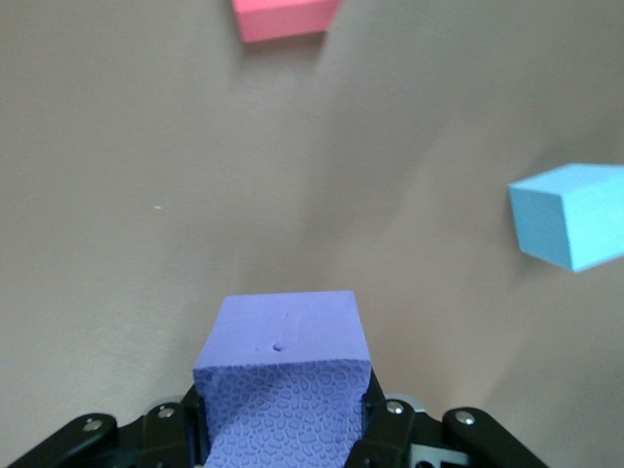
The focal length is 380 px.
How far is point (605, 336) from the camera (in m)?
0.356
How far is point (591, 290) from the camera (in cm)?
34.2
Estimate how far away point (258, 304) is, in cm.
15.8
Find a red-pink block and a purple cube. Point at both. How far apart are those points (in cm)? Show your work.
Red-pink block: pixel (265, 19), depth ~ 23.0 cm
Purple cube: pixel (283, 370), depth ~ 11.7 cm
Offset in the image plane ~ 17.5 cm
Depth offset = 23.0 - 11.7 = 11.3 cm
Straight-line distance = sqrt(offset in the image plane**2 + depth offset**2) = sqrt(17.5**2 + 11.3**2) = 20.8 cm
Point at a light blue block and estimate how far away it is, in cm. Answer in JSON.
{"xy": [568, 209], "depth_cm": 25.7}
